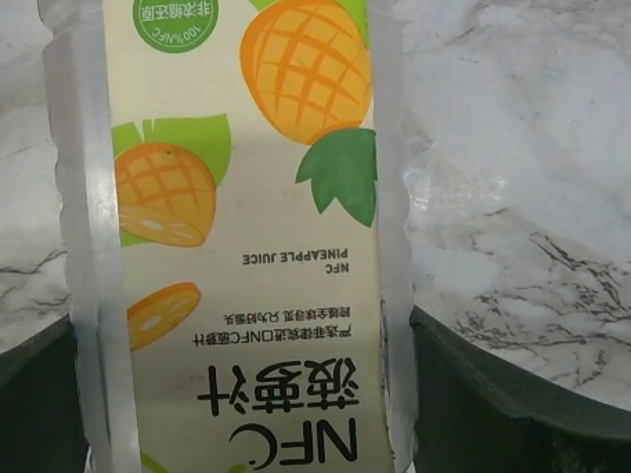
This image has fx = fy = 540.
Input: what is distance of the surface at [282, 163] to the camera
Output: 108mm
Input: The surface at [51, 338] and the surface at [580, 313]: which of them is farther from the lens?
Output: the surface at [580, 313]
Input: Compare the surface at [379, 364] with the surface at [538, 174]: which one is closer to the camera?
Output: the surface at [379, 364]
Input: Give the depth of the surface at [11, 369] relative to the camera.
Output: 95mm
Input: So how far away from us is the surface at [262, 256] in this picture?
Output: 109mm
